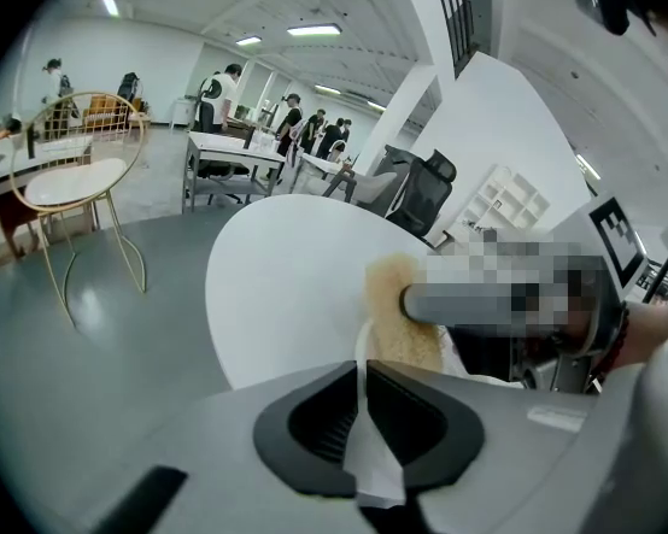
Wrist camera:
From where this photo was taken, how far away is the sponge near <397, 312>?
Roughly 11.8cm.
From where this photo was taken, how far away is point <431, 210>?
Roughly 141.4cm.
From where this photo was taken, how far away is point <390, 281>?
Roughly 12.6cm.
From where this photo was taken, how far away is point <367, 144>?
Roughly 218.6cm.
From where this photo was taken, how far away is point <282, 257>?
Roughly 18.7cm.
